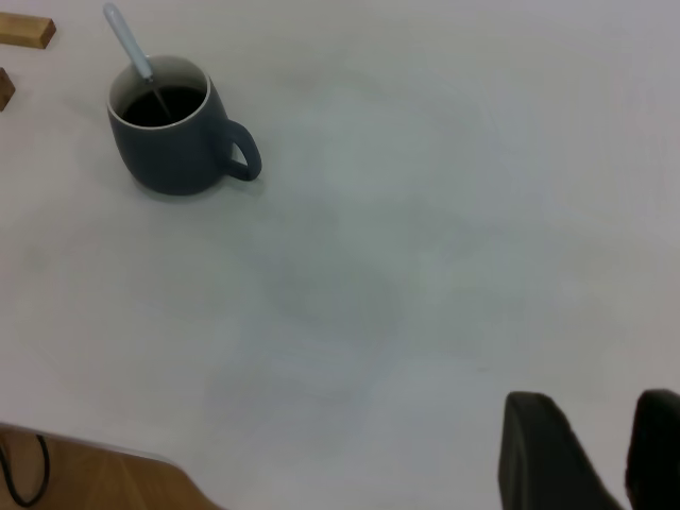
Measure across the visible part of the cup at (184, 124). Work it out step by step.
Real span ≈ 9.1 cm
Opposite edges: (119, 150), (224, 109)
Span in the image = sqrt((224 - 119)^2 + (150 - 109)^2) = 113 px
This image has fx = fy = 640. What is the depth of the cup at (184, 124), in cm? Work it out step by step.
Distance from the camera = focal length * real span / span in the image = 640 * 9.1 / 113 = 51.5 cm
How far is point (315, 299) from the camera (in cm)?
52.2
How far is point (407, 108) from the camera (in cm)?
62.8
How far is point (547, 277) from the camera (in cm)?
53.6
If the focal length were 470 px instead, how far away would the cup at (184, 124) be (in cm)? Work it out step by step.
Distance from the camera = focal length * real span / span in the image = 470 * 9.1 / 113 = 37.8 cm
